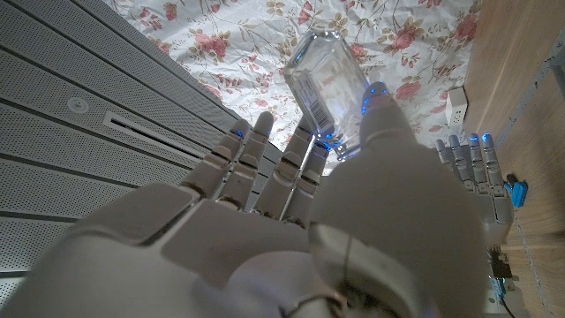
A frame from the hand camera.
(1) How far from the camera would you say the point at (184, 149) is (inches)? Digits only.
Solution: 55.0
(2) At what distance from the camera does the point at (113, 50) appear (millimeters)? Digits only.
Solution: 1152
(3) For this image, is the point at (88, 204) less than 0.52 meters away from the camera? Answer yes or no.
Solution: no
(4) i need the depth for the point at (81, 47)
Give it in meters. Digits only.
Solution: 1.047
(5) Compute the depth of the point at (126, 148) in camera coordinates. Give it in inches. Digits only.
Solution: 44.9
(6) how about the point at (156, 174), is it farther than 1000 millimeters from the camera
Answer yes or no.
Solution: yes
